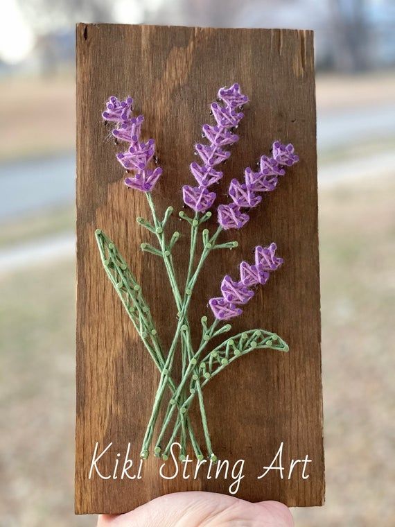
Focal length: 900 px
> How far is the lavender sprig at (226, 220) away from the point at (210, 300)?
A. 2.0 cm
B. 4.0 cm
B
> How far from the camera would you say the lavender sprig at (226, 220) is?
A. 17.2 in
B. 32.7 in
A
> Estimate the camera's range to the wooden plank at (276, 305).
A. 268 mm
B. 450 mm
B
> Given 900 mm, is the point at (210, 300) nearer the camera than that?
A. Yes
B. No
A
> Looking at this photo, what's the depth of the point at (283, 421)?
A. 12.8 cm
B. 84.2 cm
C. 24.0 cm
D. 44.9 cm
D
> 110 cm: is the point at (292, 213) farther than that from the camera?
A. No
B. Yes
A
